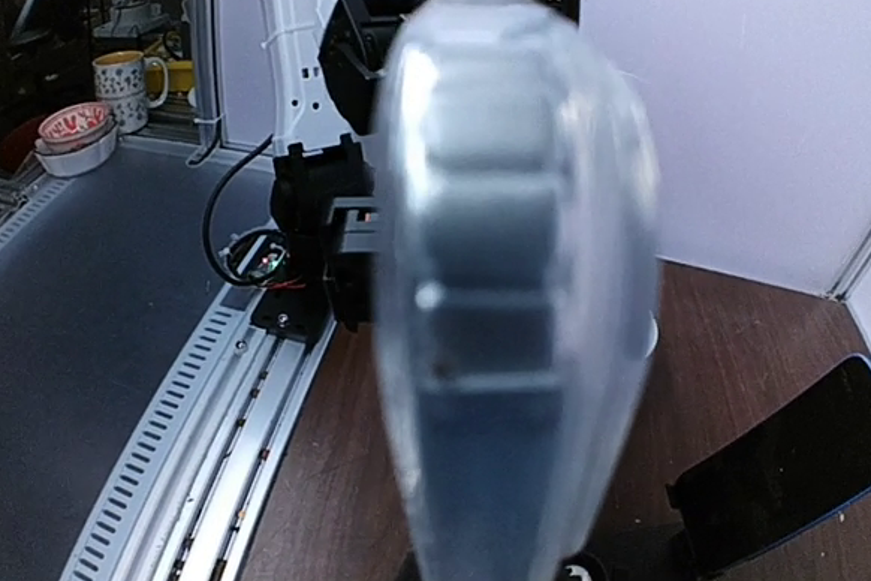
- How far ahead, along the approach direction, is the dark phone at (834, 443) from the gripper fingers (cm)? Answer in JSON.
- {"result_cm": 9}
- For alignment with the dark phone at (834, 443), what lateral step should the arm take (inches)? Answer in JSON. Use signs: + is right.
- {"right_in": 7}
